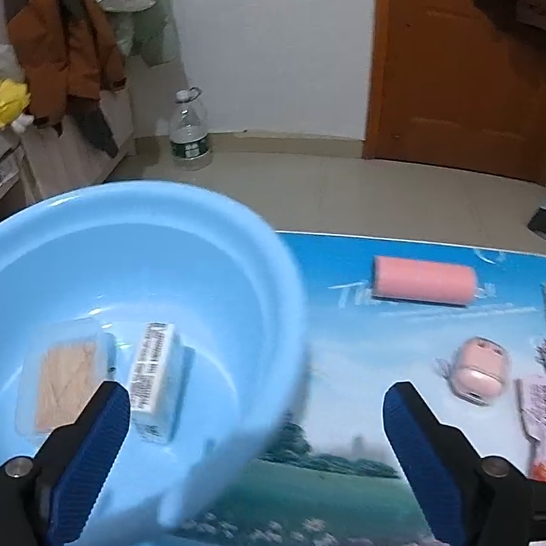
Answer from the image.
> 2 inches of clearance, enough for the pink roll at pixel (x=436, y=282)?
yes
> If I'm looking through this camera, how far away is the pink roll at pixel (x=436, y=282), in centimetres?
about 29.5 centimetres
